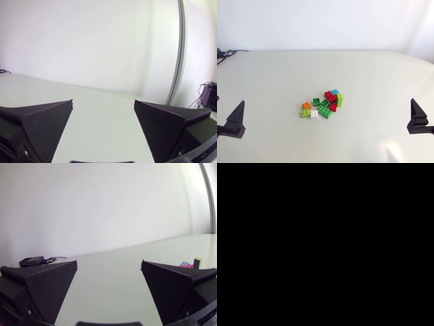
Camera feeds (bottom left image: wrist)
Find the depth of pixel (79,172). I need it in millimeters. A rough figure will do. 637 mm.
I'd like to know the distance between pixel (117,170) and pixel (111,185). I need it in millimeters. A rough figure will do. 155 mm.
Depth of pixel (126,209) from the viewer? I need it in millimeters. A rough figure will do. 745 mm.
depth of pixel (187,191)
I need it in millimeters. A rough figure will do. 734 mm.
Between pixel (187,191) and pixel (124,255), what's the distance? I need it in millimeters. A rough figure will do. 964 mm.
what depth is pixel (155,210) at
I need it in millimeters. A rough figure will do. 762 mm.
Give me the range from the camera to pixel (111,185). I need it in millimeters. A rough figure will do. 690 mm.
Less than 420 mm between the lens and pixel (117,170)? No.
